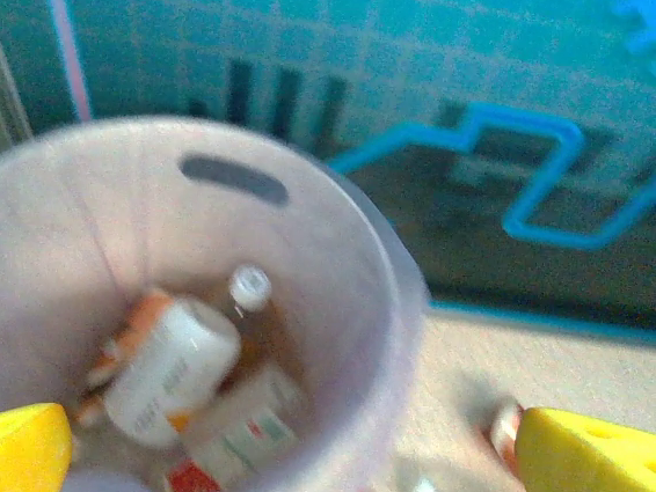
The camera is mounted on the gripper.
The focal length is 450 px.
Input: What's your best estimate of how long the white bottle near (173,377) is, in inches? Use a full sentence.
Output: A ruler laid along the white bottle near (173,377) would read about 4.4 inches.
